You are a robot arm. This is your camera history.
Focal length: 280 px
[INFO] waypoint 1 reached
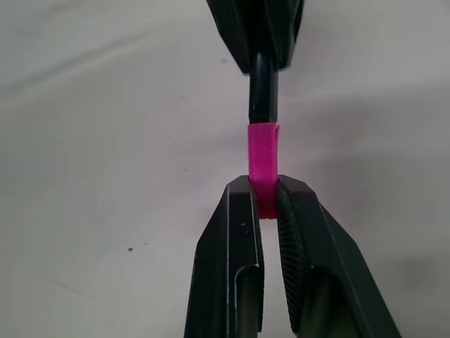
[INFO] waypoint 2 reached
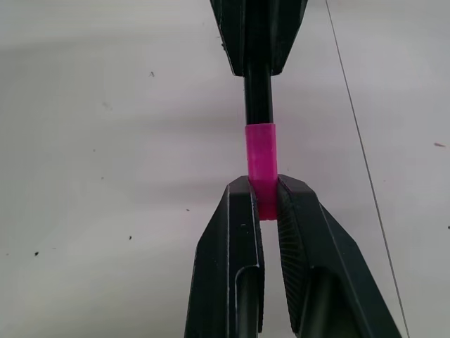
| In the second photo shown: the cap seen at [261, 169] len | 3.2 cm. |
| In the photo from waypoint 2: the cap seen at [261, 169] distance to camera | 9.3 cm. |
